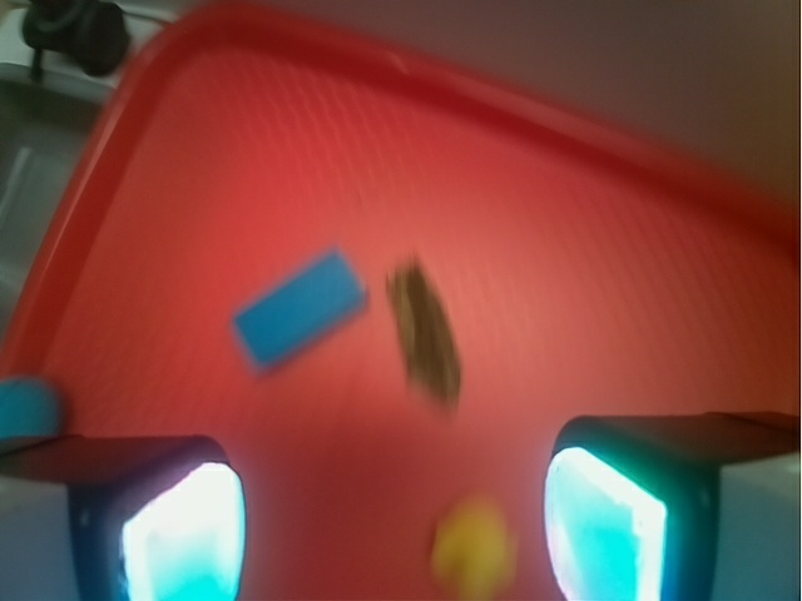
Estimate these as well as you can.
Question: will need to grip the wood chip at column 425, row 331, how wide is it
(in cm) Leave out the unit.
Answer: 2.5

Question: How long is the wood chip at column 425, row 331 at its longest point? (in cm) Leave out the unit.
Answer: 6.8

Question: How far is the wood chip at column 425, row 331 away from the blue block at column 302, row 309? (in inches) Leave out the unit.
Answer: 2.3

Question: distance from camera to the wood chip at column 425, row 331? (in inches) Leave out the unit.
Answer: 7.7

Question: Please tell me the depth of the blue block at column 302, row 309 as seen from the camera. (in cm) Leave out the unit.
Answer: 19.3

